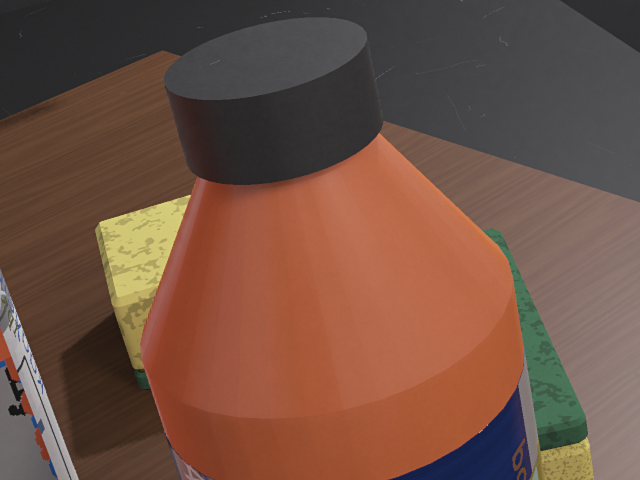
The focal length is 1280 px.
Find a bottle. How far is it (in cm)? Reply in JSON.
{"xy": [325, 284], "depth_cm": 17.9}
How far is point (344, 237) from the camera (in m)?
0.180
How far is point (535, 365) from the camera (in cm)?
28.0
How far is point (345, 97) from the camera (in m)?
0.177
